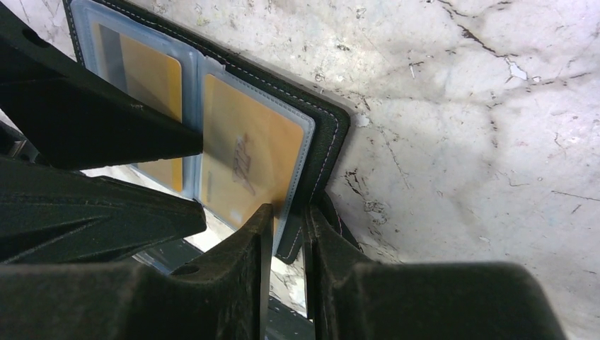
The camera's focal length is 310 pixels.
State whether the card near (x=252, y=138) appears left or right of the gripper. left
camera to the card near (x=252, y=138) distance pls 0.137 meters
